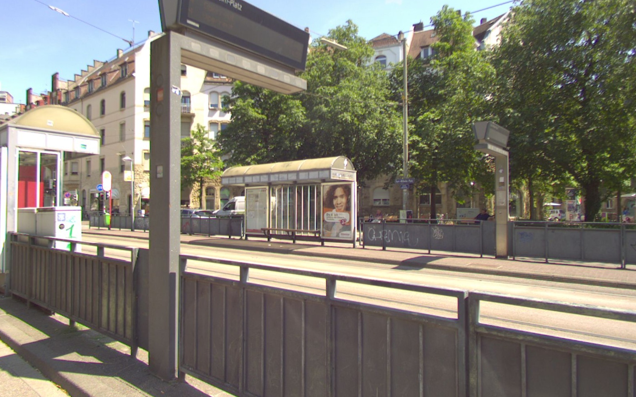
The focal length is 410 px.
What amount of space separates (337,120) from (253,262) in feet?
50.2

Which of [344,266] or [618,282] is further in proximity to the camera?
[344,266]

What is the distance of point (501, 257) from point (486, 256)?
507 mm

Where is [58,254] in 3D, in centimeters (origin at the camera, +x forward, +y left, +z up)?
(460, 304, -64)

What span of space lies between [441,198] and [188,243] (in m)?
35.9

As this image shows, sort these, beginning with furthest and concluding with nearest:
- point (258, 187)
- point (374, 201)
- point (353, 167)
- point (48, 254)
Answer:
point (374, 201)
point (258, 187)
point (353, 167)
point (48, 254)

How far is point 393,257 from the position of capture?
35.9 feet

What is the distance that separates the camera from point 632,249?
30.9ft

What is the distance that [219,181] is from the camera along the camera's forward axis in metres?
45.0

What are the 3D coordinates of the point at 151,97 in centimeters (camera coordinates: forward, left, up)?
(321, 134, 79)

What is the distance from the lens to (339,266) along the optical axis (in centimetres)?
1055

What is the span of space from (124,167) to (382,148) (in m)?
31.5

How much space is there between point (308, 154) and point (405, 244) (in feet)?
49.7

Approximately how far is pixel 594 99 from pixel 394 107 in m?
8.89

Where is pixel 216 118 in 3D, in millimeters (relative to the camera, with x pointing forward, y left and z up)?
(45086, 11361, 8666)

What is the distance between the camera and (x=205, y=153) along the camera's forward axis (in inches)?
1623

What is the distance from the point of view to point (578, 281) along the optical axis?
827 cm

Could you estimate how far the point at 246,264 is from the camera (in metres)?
10.9

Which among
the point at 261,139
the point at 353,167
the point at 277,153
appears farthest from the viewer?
the point at 261,139

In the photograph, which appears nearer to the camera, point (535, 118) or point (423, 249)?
point (423, 249)

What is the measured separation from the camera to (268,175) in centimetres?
1412

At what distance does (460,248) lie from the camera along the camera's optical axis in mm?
11559
